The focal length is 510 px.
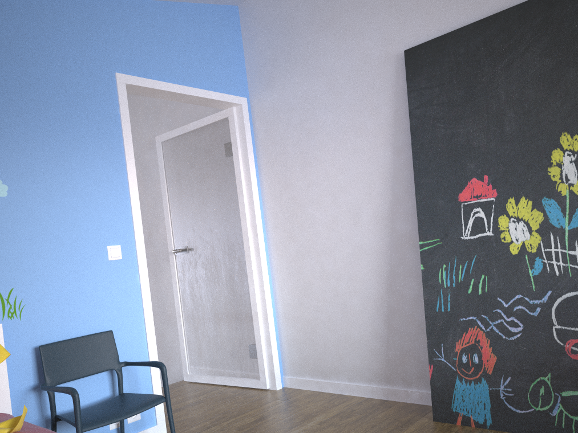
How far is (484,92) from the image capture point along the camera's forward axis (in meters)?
2.54

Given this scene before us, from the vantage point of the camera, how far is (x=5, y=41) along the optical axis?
256 centimetres

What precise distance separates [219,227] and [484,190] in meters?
2.02

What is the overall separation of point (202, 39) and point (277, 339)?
217 cm

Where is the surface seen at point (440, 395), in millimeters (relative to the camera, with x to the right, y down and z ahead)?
(787, 929, 2572)

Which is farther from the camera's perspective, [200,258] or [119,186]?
[200,258]

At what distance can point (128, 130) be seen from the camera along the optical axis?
297cm

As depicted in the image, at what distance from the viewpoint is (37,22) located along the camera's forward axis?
8.82 ft

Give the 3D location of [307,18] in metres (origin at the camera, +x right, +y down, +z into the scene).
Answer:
(0.12, -1.29, 3.38)

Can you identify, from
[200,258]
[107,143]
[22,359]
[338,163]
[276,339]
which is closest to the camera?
[22,359]

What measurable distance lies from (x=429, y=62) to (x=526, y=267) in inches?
47.2

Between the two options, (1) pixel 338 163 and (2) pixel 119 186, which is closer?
(2) pixel 119 186

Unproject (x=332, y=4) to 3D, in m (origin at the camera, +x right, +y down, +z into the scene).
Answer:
(0.27, -1.32, 3.24)

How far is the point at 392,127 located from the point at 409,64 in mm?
355

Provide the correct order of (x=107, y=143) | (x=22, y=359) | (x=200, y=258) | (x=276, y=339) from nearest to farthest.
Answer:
(x=22, y=359), (x=107, y=143), (x=276, y=339), (x=200, y=258)

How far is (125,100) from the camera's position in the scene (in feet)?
9.81

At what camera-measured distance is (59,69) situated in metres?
2.74

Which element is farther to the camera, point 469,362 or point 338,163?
point 338,163

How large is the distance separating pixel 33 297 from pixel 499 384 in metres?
2.30

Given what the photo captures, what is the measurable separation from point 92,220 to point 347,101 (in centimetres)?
167

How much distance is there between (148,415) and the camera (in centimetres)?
281

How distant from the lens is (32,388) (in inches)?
94.2

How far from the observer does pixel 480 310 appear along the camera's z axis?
2469 mm
